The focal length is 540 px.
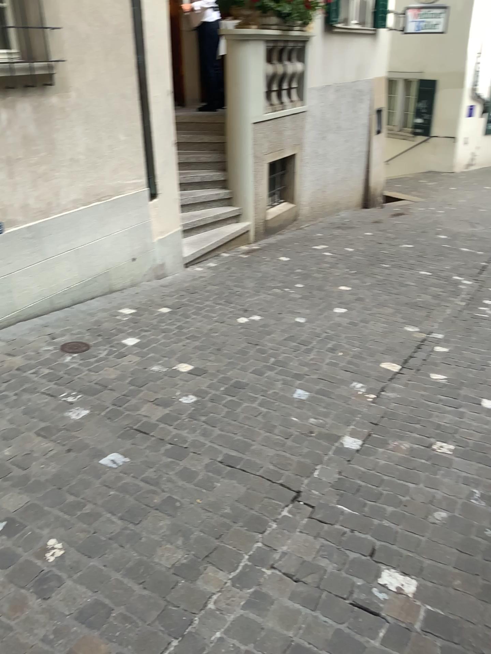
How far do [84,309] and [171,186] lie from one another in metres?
1.47

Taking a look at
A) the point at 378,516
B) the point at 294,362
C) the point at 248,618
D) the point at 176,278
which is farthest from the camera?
the point at 176,278

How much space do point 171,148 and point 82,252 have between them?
136 cm

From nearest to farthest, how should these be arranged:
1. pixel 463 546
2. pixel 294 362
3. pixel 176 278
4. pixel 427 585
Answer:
pixel 427 585
pixel 463 546
pixel 294 362
pixel 176 278

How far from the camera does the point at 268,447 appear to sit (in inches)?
102

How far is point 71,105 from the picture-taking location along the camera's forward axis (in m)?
3.71

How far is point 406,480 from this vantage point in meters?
2.39

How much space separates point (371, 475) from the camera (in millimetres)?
2424

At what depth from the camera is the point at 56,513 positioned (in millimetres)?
2059

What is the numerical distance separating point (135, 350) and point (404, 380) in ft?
5.59

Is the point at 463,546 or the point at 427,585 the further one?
the point at 463,546

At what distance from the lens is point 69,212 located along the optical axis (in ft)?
12.8

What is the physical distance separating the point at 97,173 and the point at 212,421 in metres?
2.27

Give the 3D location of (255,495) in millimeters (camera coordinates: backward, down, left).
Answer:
(-2254, 733, -47)

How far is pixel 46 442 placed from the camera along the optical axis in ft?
8.05

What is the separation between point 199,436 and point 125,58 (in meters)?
2.99

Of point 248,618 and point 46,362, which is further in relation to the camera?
point 46,362

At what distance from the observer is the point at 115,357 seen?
10.9 ft

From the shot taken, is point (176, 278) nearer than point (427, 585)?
No

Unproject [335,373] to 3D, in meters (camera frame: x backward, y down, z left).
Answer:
(-3.39, 0.33, -0.57)

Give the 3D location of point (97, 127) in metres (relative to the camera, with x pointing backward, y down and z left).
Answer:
(-3.95, -1.40, 1.07)

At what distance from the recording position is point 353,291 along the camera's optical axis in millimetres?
4953

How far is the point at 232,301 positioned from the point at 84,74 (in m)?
1.98
